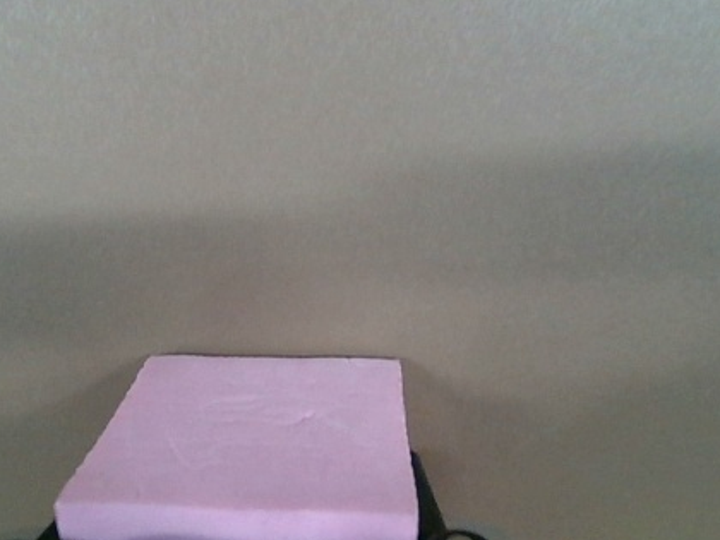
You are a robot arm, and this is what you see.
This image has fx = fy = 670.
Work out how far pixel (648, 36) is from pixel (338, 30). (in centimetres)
7.0 cm
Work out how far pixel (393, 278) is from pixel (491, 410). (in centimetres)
4.4 cm
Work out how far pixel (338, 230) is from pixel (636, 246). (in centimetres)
7.2 cm
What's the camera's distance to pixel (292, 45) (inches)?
6.0 in
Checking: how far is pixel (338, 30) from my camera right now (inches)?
5.9 in
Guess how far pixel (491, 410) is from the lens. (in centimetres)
17.6 cm
